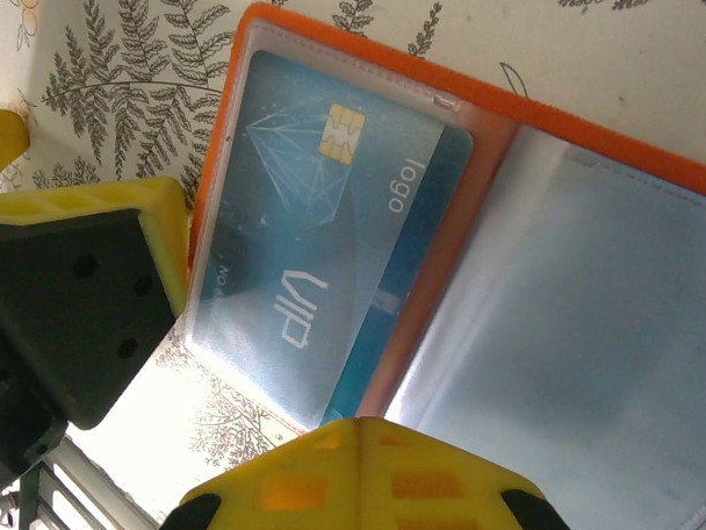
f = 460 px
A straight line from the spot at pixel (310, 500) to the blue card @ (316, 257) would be 5.3 centimetres long.
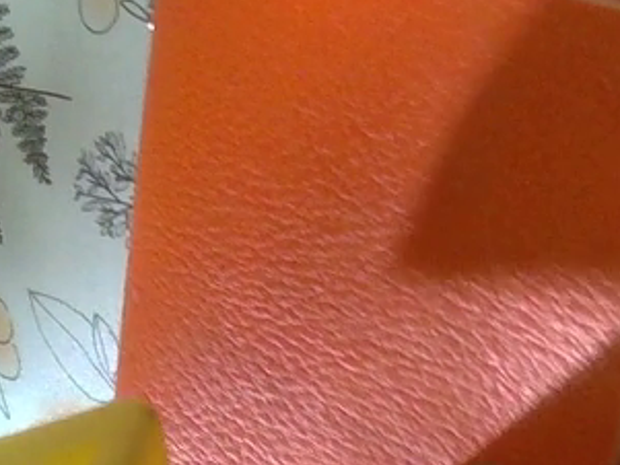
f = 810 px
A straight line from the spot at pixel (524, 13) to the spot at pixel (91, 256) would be 9.0 centimetres long.
